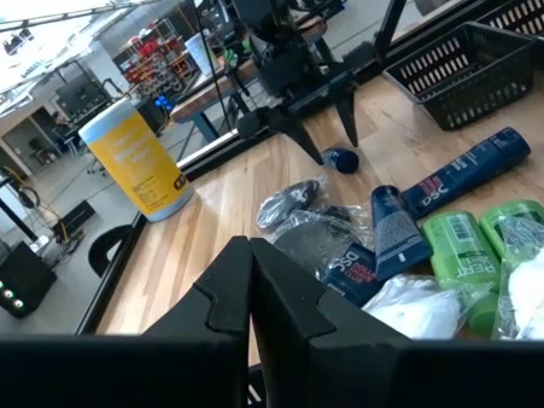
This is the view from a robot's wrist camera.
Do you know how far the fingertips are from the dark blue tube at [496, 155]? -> roughly 31.3 cm
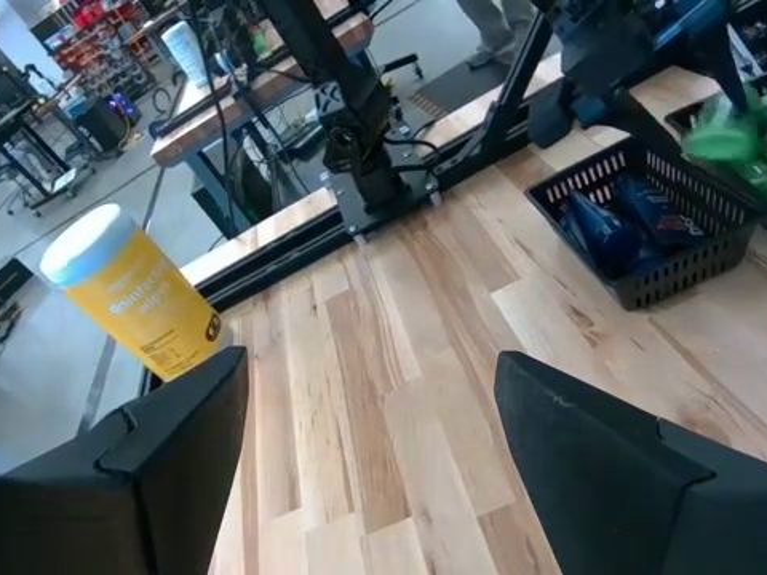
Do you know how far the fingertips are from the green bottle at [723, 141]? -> roughly 41.9 cm
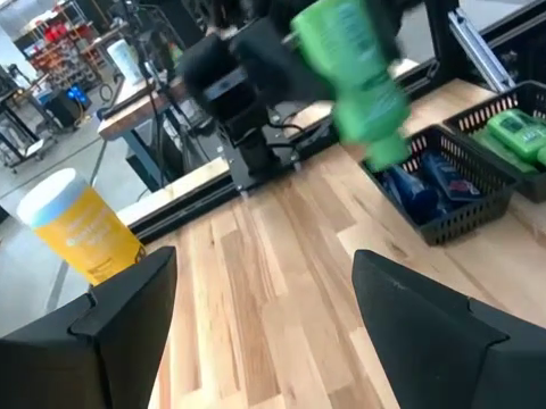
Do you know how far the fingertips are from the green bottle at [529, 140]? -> roughly 43.4 cm
